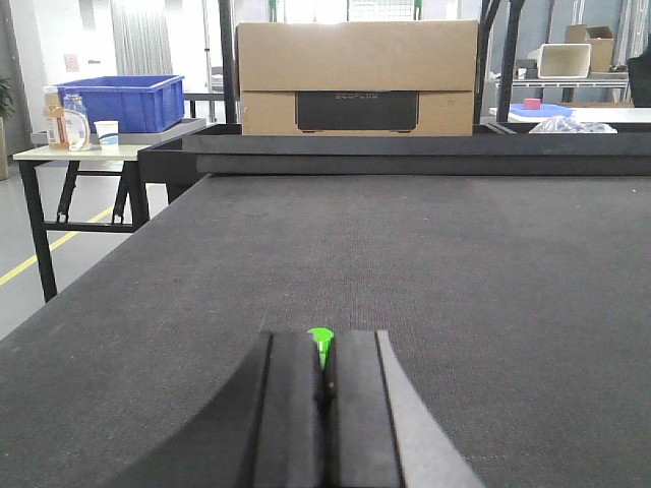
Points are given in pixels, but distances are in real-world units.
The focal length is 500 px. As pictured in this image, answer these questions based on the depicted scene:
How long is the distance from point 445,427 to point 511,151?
74.0cm

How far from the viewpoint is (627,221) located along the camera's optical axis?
0.719 m

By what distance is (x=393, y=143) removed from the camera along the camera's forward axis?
94.8 centimetres

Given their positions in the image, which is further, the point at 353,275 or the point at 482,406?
the point at 353,275

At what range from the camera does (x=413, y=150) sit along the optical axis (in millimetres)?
951

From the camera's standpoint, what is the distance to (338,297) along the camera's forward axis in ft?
1.645

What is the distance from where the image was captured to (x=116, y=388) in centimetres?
36.4

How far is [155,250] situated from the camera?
2.062ft

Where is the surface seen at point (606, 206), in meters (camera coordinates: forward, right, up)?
(0.783, 0.453, 0.023)

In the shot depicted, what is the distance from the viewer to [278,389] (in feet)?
0.293

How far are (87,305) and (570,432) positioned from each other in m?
0.419

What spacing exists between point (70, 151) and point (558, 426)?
1366mm

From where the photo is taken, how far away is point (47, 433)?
0.319 m

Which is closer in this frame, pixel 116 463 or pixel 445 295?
pixel 116 463

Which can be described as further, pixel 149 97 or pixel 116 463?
pixel 149 97

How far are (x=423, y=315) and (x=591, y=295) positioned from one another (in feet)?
0.584

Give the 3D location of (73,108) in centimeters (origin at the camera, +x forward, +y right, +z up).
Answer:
(136.5, -64.8, 30.6)
